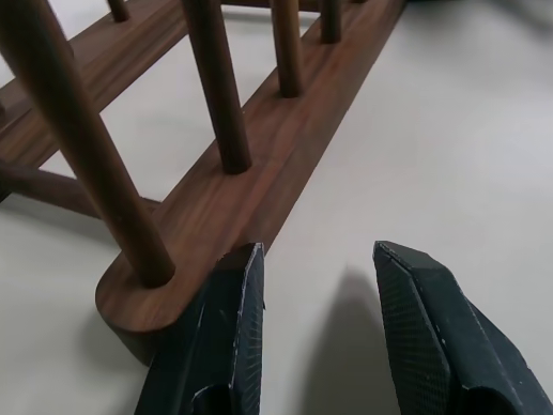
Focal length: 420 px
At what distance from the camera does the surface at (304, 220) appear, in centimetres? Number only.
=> 13.0
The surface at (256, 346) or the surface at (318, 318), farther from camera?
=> surface at (318, 318)
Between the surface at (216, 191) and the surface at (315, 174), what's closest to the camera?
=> surface at (216, 191)
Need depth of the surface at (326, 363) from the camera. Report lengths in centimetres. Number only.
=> 9.6
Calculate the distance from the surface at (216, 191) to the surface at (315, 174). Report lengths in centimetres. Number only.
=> 4.5
